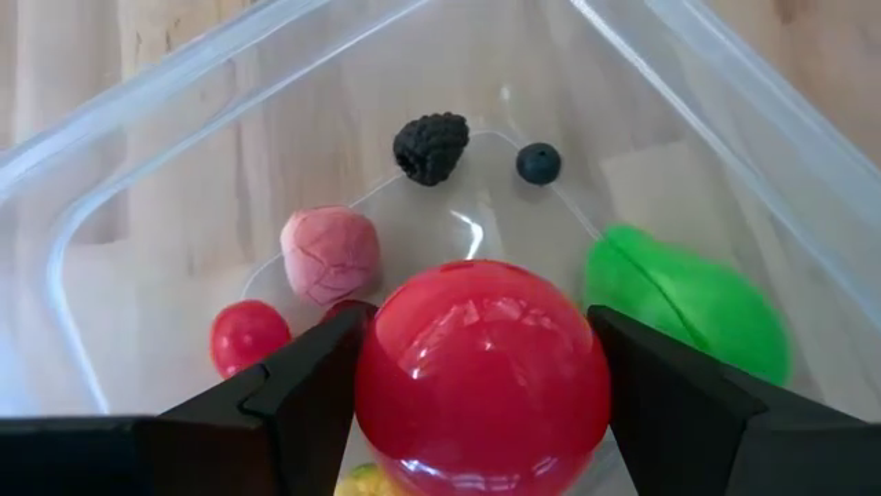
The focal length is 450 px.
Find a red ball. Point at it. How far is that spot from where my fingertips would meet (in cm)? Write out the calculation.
Where the fingertips would meet: at (485, 330), depth ≈ 11.0 cm
Red ball: at (481, 379), depth ≈ 7.7 cm
Ahead = object depth - fingertip depth = 7.7 - 11.0 = -3.3 cm
Right of the fingertips ≈ -0.4 cm
Down from the fingertips ≈ 0.3 cm
Straight-line distance = √(ahead² + right² + down²) = √((-3.3)² + (-0.4)² + 0.3²) = 3.3 cm
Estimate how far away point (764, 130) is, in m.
0.17
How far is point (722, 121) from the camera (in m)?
0.17
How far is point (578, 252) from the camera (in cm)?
15.7
